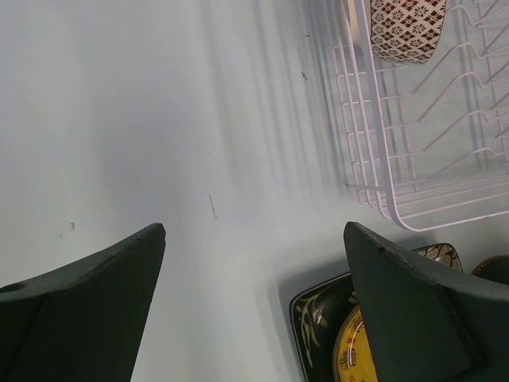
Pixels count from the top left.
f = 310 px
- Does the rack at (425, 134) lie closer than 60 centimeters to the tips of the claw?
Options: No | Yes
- Yes
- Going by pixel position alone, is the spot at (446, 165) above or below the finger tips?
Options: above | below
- above
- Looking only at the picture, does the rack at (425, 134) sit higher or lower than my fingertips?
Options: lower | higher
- higher
